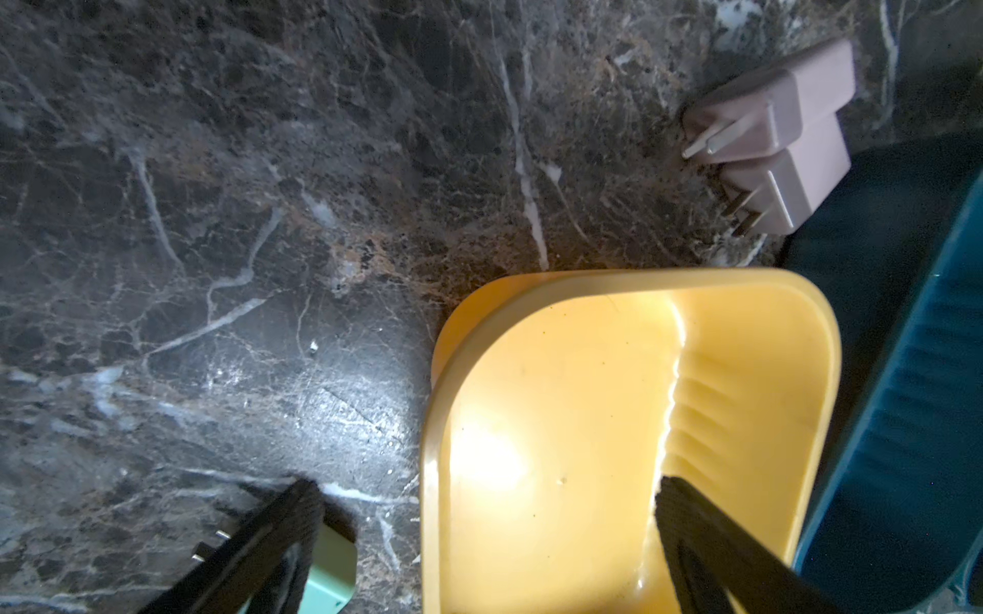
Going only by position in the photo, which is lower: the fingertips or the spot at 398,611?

In the photo, the spot at 398,611 appears lower than the fingertips.

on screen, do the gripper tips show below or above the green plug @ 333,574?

In the camera image, the gripper tips are above the green plug @ 333,574.

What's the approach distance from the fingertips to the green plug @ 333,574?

1.9 cm forward.

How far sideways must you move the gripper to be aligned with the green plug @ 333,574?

About 6.4 cm left.

